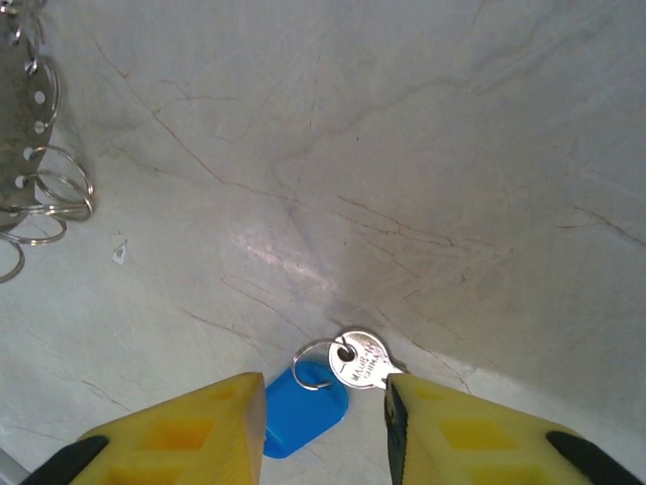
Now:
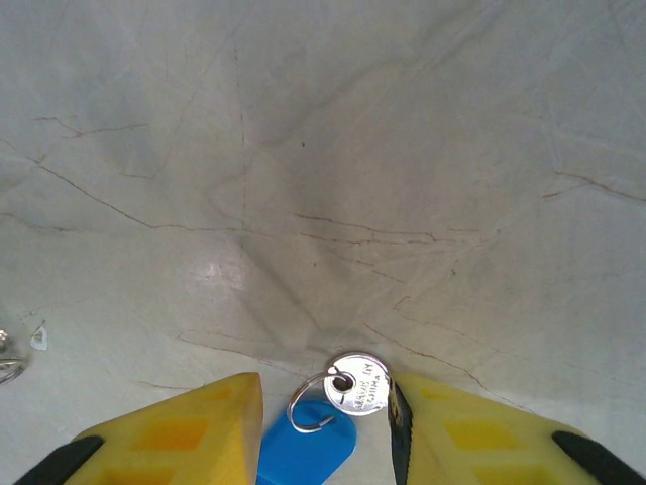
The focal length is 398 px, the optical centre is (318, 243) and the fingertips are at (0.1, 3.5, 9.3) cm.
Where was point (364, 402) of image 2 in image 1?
[360, 377]
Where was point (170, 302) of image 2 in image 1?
[222, 248]
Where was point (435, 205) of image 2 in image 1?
[458, 214]
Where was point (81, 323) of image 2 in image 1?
[152, 249]
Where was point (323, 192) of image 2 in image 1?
[365, 182]
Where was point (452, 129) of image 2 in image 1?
[486, 150]
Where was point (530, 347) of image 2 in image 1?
[522, 366]
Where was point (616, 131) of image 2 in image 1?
[639, 180]
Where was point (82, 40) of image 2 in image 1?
[207, 26]
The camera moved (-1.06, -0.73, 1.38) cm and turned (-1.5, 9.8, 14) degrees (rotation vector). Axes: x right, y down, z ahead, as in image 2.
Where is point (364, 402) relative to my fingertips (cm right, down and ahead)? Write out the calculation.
In image 1: (360, 377)
Lens distortion: small
With the camera's turn undone = (360, 377) rotated by (1.5, -9.8, -14) degrees = (322, 359)
Shift in y = 359 - 402 = -43 px
Pixels from centre = 359 - 243 = 116 px
Depth = (focal length * move down - pixels from centre * move ahead) / shift = (398 * (-0.73) - 116 * 1.38) / (-43) = (-290.54 - 160.08) / (-43) = -450.62 / (-43) = 10.5 cm
Right of the camera = (x - centre x) * depth / focal length = (364 - 318) * 10.5 / 398 = 1.2 cm
Down from the camera = (y - centre y) * depth / focal length = (402 - 243) * 10.5 / 398 = 4.2 cm
Offset = (right, down, depth) - fingertips = (1.2, 4.2, 10.5) - (0.1, 3.5, 9.3) = (1.1, 0.7, 1.2) cm
Would closing now pinch that exact spot? maybe
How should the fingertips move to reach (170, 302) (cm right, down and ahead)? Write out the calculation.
In image 1: (222, 248)
Lens distortion: small
With the camera's turn undone = (222, 248) rotated by (1.5, -9.8, -14) degrees = (150, 271)
Shift in y = 271 - 302 = -31 px
Pixels from centre = 271 - 243 = 28 px
Depth = (focal length * move down - pixels from centre * move ahead) / shift = (398 * (-0.73) - 28 * 1.38) / (-31) = (-290.54 - 38.64) / (-31) = -329.18 / (-31) = 10.6 cm
Right of the camera = (x - centre x) * depth / focal length = (170 - 318) * 10.6 / 398 = -3.9 cm
Down from the camera = (y - centre y) * depth / focal length = (302 - 243) * 10.6 / 398 = 1.6 cm
Offset = (right, down, depth) - fingertips = (-3.9, 1.6, 10.6) - (0.1, 3.5, 9.3) = (-4.0, -1.9, 1.3) cm
Would closing now pinch that exact spot? no
